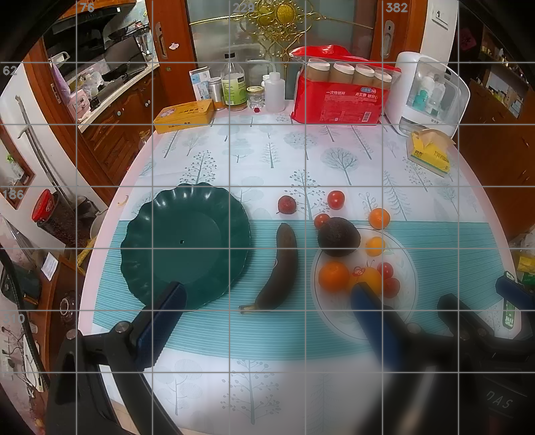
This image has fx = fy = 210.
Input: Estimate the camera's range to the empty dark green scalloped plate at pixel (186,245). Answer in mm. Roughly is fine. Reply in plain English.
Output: 324 millimeters or so.
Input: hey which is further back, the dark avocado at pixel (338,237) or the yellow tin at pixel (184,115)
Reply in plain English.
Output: The yellow tin is deeper.
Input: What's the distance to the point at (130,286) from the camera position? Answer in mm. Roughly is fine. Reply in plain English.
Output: Its depth is about 267 millimeters.
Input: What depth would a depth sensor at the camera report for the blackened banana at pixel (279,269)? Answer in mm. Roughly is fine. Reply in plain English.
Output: Approximately 276 millimeters.
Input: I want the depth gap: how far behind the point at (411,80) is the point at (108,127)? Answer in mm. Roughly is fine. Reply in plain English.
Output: By about 613 millimeters.
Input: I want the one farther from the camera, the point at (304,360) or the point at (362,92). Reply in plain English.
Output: The point at (362,92), by depth.
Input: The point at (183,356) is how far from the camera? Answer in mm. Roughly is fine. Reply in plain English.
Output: Approximately 237 millimeters.
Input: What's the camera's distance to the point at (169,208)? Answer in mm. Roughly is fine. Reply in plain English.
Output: Roughly 359 millimeters.
